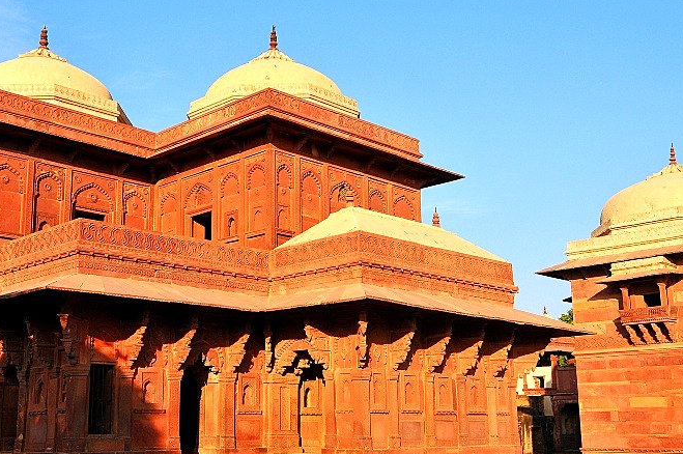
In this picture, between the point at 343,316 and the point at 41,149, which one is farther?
the point at 41,149

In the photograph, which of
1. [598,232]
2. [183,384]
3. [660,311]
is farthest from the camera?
[598,232]

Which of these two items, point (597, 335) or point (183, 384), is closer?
point (183, 384)

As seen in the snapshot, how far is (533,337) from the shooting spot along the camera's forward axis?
20510 millimetres

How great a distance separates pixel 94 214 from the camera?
2172cm

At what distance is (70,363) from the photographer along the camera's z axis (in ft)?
49.3

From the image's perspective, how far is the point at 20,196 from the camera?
20.0 metres

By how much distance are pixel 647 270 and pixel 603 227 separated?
489 cm

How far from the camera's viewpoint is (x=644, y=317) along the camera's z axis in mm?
26151

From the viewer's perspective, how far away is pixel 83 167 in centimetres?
2157

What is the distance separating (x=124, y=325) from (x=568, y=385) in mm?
26480

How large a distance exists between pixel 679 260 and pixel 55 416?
1919 centimetres

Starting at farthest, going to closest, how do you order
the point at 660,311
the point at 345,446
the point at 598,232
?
the point at 598,232 > the point at 660,311 > the point at 345,446

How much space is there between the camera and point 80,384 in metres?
15.0

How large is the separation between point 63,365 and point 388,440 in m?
6.22

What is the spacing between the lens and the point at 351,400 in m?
16.3

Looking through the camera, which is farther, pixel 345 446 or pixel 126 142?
pixel 126 142

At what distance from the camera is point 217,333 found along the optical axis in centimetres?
1744

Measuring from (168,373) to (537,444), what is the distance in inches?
1018

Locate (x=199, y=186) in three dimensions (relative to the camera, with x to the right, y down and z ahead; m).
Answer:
(-3.61, -1.04, 21.77)

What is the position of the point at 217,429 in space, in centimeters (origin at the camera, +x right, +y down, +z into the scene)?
(-251, 409, 1719)

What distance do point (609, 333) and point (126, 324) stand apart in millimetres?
17098

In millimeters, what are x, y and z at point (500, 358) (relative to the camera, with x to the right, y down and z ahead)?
(3544, 2943, 19491)
